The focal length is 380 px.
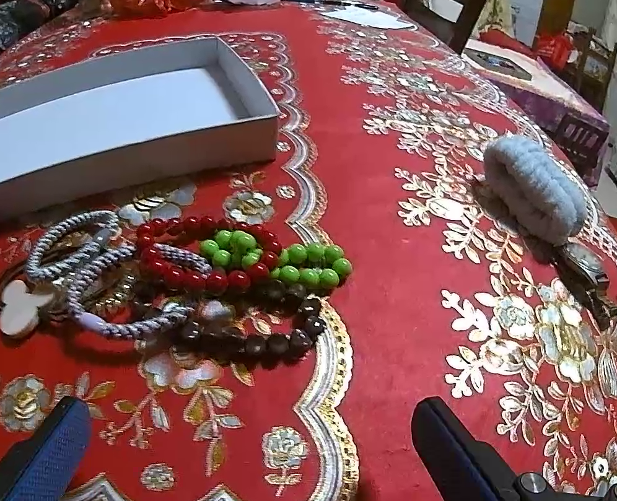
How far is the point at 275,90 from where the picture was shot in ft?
1.095

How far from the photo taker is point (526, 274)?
8.08 inches

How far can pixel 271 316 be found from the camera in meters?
0.168

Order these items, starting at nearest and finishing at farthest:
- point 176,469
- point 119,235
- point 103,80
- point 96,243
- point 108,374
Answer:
point 176,469
point 108,374
point 96,243
point 119,235
point 103,80

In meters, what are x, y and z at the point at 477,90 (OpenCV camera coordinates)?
(0.216, -0.200, 0.414)

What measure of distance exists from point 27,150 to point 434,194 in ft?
1.047

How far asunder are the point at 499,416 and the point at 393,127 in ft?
0.776

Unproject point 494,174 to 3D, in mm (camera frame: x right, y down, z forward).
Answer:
(133, -56, 245)

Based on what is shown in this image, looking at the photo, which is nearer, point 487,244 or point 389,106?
point 487,244

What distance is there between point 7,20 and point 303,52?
33.23 inches

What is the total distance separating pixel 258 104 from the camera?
0.878 feet

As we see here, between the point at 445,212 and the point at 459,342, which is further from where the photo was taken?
the point at 445,212

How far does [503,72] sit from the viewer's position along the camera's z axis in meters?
1.631

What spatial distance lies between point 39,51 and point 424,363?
2.452 ft

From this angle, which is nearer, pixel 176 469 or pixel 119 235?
pixel 176 469

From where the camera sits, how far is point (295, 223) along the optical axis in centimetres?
21.1

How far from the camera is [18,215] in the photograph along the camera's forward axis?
194 mm

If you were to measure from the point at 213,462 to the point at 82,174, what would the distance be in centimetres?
17.9

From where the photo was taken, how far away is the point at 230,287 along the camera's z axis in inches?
6.16

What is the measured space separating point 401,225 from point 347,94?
0.600ft

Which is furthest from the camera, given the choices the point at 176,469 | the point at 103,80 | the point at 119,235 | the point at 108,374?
the point at 103,80

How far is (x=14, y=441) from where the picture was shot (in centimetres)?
10.8

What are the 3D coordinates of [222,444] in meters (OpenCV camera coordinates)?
(-0.030, 0.072, 0.126)
